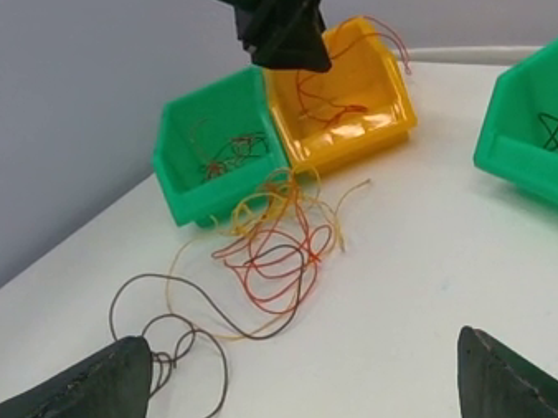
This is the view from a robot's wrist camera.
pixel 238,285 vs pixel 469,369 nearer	pixel 469,369
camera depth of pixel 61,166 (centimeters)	78.3
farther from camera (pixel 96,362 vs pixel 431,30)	pixel 431,30
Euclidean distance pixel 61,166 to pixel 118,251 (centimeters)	15.9
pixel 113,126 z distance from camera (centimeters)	80.9
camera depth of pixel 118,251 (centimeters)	68.7
